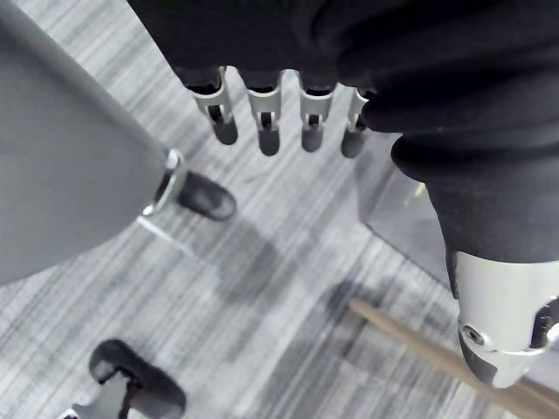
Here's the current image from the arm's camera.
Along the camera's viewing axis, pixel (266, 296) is 54 cm out.
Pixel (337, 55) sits 7 cm from the camera.
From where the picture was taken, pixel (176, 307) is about 49 cm away.
